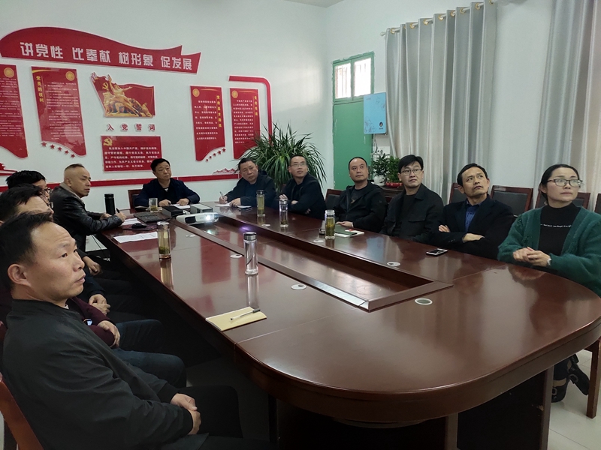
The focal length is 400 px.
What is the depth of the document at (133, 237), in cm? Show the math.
Edges: (115, 240), (157, 234)
True size ≈ 32.2 cm
Apparent size = √((157 − 115)² + (240 − 234)²) = 42 px
Depth = focal length × true size ÷ apparent size = 400 × 32.2 ÷ 42 = 306.7 cm
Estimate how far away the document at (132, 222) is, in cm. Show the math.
Edges: (121, 224), (140, 221)
True size ≈ 16.4 cm
Apparent size = √((140 − 121)² + (224 − 221)²) = 19 px
Depth = focal length × true size ÷ apparent size = 400 × 16.4 ÷ 19 = 345.3 cm
